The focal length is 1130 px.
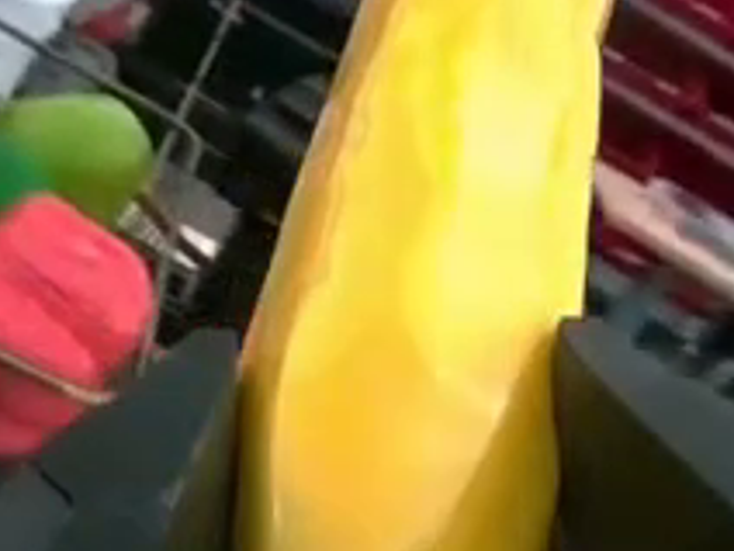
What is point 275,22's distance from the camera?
3.647 meters

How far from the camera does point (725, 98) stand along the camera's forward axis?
4.154m

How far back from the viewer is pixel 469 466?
95 millimetres

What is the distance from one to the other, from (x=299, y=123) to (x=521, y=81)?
471mm

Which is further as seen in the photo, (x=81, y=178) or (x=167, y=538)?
(x=81, y=178)

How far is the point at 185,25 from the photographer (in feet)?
11.782

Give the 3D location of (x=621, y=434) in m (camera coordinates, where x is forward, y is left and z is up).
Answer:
(0.087, -0.019, -0.012)

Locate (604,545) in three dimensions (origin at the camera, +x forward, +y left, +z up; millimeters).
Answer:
(91, -18, -21)

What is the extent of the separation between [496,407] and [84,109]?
41.4cm

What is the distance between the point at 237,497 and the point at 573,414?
2.9 cm

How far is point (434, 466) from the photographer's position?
0.309ft

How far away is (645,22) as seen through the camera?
405.3cm

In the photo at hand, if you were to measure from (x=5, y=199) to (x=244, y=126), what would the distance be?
0.209 meters

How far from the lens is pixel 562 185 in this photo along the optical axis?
113 millimetres

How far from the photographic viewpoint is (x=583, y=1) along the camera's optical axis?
124mm

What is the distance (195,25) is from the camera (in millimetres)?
3602

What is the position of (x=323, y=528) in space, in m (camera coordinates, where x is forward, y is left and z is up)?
(0.091, 0.004, -0.020)

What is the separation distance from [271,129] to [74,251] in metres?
0.284

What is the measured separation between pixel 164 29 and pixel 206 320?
122.54 inches
